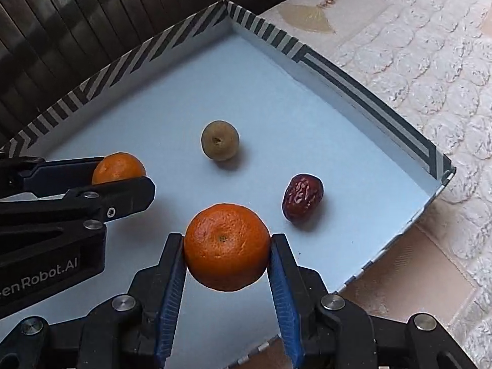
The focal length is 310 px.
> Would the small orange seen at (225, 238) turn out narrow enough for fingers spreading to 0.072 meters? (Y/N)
Y
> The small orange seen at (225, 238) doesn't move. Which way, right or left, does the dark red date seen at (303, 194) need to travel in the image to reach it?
left
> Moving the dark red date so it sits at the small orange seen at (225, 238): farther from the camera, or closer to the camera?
closer
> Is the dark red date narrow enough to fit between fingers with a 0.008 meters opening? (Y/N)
N
